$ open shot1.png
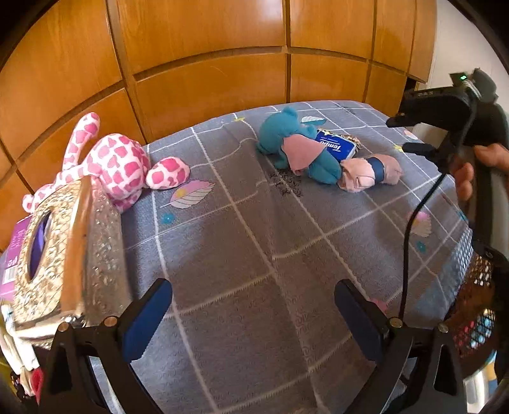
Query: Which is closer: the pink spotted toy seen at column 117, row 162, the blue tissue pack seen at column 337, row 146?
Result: Closer: the pink spotted toy
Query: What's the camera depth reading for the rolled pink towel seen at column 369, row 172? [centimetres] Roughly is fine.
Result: Depth: 23cm.
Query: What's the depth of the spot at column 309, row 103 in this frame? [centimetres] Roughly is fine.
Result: 46cm.
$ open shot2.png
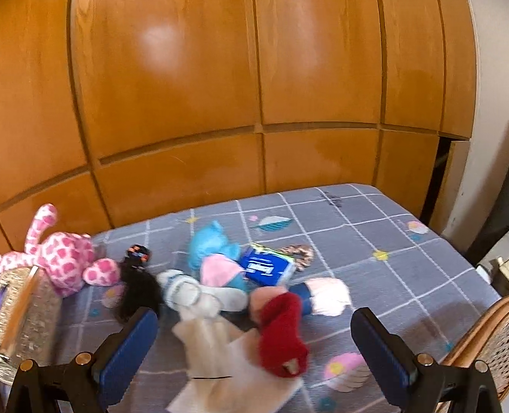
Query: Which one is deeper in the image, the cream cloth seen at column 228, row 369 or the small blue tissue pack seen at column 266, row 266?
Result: The small blue tissue pack is deeper.
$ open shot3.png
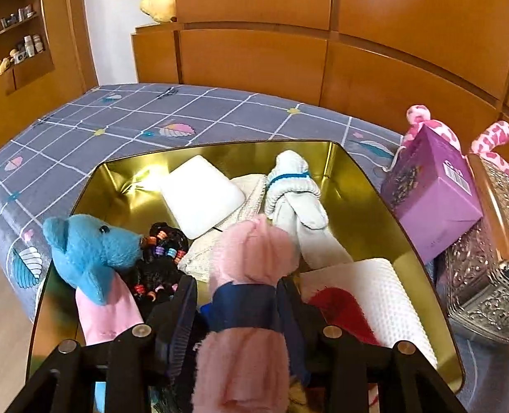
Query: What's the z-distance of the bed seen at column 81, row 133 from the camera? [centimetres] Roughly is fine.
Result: 41cm.
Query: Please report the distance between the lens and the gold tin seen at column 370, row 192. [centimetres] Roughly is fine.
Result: Maybe 22cm.
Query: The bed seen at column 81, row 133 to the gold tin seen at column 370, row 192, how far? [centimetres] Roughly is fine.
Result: The distance is about 51cm.
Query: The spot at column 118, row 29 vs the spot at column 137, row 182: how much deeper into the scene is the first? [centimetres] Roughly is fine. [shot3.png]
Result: Close to 85cm.
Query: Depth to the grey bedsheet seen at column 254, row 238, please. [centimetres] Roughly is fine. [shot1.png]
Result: The camera is 22cm from the grey bedsheet seen at column 254, row 238.
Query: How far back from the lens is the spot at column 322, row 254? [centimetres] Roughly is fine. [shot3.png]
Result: 21cm or so.
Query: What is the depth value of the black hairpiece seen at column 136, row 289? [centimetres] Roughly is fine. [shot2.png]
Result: Maybe 29cm.
